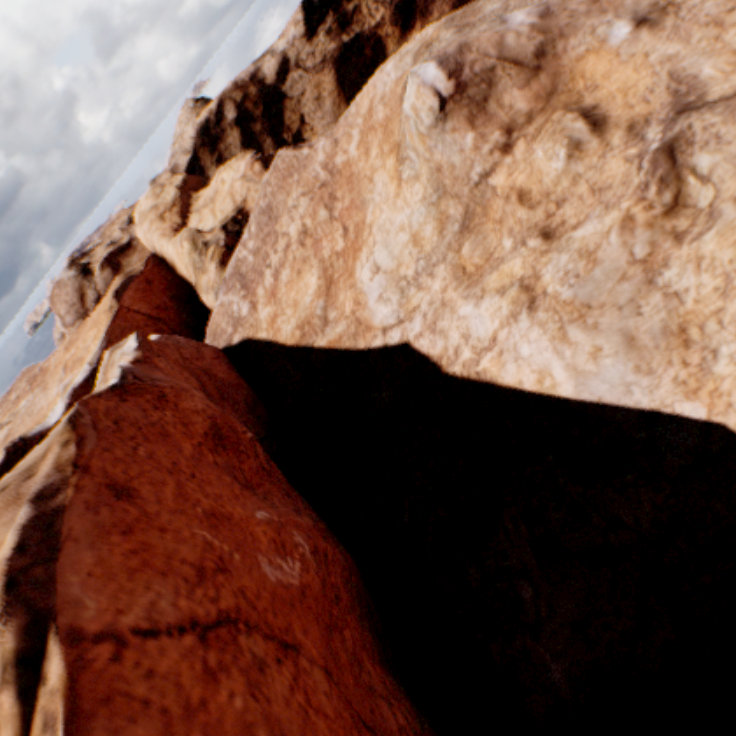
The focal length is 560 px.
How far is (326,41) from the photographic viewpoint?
45.3 metres

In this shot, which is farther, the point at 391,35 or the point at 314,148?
the point at 391,35

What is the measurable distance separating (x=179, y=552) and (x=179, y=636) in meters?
1.32

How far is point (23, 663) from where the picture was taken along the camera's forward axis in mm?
4905

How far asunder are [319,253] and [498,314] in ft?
31.7

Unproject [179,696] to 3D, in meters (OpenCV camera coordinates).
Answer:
(-1.76, 3.09, 5.02)

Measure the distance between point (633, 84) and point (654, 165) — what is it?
3243 mm

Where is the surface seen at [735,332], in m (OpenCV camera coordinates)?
(6.53, -0.60, 9.78)

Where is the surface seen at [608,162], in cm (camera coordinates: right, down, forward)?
(576, -481, 1372)

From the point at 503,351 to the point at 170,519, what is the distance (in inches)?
360

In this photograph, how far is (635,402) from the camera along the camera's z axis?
433 inches

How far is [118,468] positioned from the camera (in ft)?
25.7

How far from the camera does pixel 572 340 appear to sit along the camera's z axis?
12.4 m

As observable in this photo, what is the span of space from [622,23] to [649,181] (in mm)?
5270

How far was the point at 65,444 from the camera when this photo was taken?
808 cm

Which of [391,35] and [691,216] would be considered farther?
[391,35]

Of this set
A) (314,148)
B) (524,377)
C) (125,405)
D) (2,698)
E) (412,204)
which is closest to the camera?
(2,698)

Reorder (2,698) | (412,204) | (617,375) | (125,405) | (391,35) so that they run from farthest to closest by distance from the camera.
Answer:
(391,35), (412,204), (617,375), (125,405), (2,698)

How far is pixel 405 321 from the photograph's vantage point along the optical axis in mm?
18290

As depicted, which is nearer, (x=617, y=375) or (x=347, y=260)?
(x=617, y=375)

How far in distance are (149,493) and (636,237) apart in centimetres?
1089

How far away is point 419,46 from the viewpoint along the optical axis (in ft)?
66.5

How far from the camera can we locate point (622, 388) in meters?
11.3
